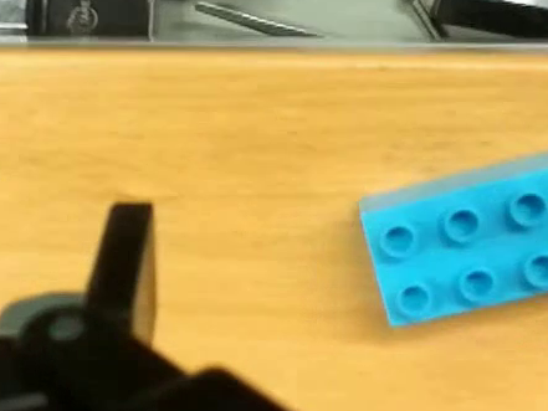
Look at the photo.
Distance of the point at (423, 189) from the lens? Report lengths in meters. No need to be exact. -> The camera is 0.24 m from the point at (423, 189).
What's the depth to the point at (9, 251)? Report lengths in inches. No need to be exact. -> Its depth is about 10 in.
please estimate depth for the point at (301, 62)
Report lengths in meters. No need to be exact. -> Around 0.25 m.
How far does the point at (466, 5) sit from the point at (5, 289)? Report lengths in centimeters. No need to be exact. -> Best guess: 21 cm.
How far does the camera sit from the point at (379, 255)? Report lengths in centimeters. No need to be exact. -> I'd say 24 cm.
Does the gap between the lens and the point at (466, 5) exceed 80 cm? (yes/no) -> No
